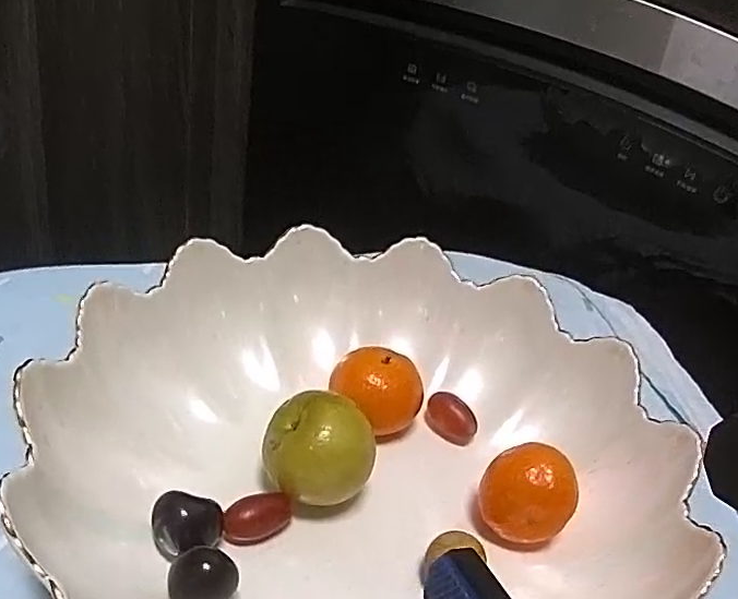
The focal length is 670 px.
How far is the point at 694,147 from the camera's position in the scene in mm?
455

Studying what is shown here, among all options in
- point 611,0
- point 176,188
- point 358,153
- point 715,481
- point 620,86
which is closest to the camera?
point 715,481

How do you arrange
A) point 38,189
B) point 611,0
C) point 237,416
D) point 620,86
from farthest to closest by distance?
point 38,189
point 620,86
point 611,0
point 237,416

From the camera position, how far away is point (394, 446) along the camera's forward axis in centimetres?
32.2

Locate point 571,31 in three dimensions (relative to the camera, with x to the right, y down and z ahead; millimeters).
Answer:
(164, -201, 468)

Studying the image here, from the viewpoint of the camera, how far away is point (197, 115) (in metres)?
0.66

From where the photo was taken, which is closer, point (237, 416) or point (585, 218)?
point (237, 416)

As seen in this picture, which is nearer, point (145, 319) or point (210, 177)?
point (145, 319)

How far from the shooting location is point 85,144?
0.55m

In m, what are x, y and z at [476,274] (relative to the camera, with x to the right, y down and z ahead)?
(0.078, -0.019, 0.480)

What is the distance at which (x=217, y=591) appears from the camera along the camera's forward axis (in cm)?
21.8

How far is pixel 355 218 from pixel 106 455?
1.426 feet

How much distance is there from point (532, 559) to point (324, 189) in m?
0.46

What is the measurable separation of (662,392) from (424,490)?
19.3cm

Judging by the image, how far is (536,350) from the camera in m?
0.34

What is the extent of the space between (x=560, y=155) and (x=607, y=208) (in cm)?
5.5

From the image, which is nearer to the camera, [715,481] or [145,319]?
[715,481]

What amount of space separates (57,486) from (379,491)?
144mm

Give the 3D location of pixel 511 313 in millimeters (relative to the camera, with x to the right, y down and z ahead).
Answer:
(76, 6, 352)

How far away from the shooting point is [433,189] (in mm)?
596

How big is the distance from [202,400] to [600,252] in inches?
14.47

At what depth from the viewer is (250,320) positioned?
0.34 metres

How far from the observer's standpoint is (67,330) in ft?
1.18
